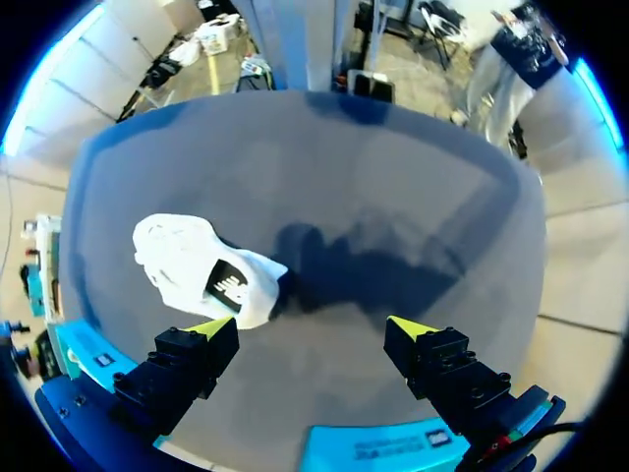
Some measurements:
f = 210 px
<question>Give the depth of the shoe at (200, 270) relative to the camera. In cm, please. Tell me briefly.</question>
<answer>About 21.9cm from the camera.</answer>
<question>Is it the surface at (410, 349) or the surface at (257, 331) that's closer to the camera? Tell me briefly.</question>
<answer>The surface at (410, 349), I think.</answer>
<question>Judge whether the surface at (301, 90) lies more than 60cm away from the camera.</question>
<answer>Nope.</answer>
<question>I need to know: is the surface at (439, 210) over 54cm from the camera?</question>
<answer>Nope.</answer>
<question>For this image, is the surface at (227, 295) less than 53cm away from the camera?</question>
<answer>Yep.</answer>
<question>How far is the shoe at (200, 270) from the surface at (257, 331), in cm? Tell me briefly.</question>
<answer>~14.7cm</answer>
